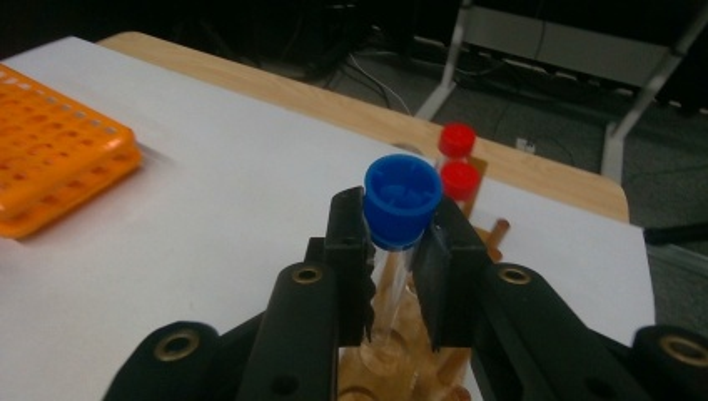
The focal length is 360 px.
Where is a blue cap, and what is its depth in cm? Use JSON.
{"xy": [401, 179], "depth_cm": 9.0}
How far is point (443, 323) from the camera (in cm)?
7.9
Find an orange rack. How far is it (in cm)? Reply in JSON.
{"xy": [69, 151], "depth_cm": 30.8}
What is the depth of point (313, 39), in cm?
158.7
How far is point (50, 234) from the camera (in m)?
0.304
